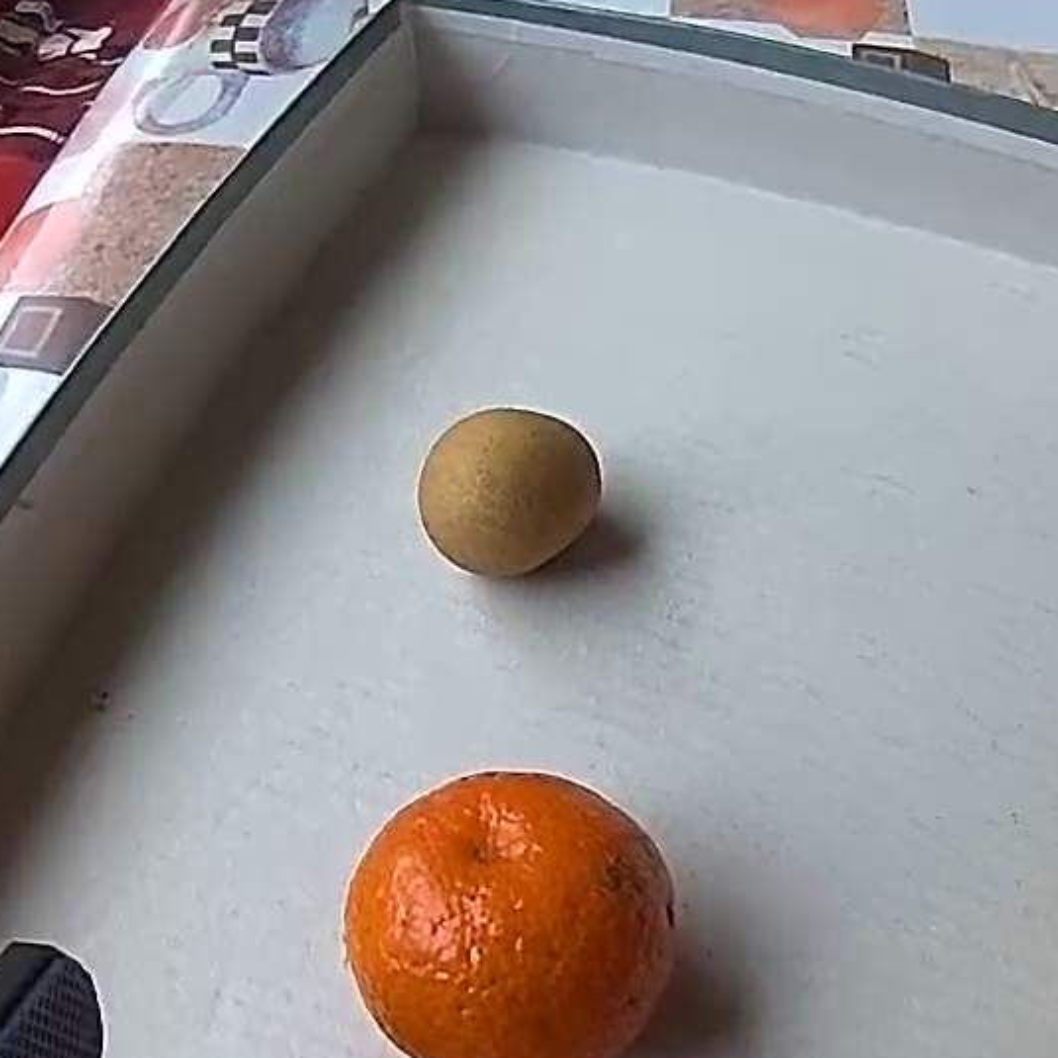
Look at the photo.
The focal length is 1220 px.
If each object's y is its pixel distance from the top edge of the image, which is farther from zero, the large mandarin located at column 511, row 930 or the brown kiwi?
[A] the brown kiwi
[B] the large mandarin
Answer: B
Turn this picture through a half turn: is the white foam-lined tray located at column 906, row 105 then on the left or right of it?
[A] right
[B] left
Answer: B
